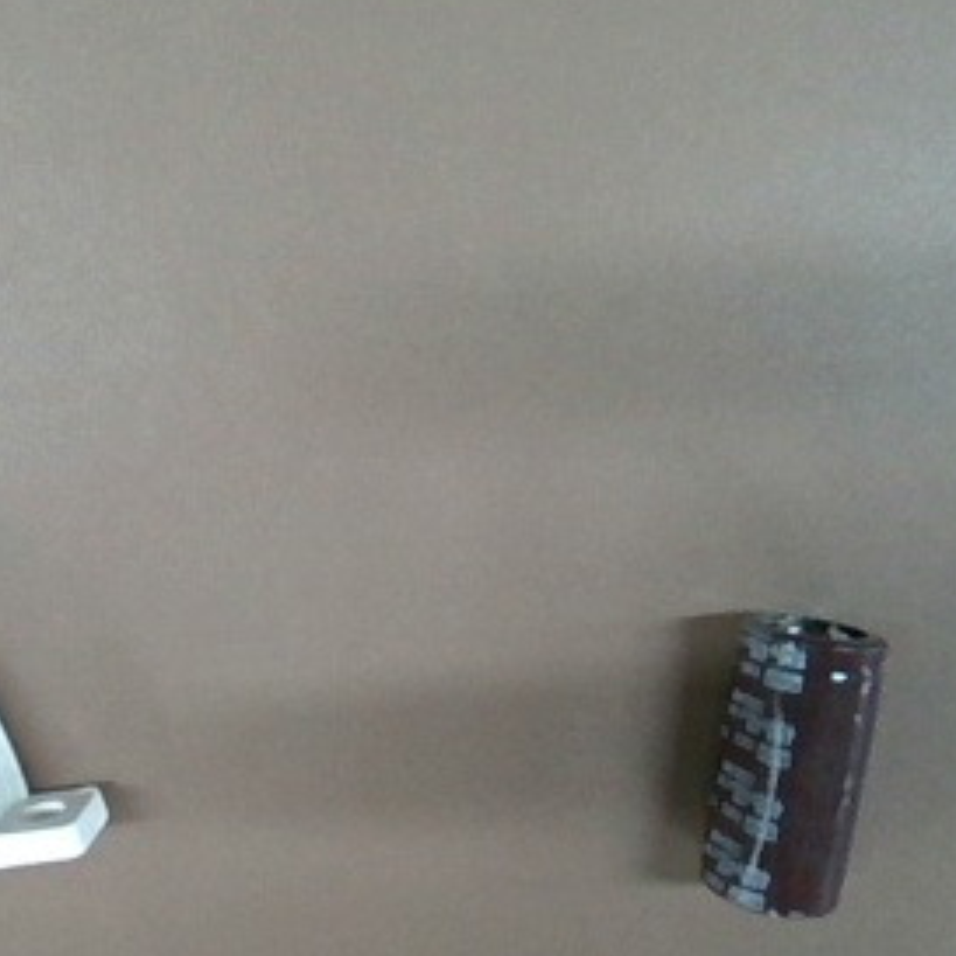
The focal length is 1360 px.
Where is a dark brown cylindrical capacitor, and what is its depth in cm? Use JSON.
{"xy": [807, 677], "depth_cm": 28.0}
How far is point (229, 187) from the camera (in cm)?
28.6
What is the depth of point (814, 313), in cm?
29.2
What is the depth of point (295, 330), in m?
0.292
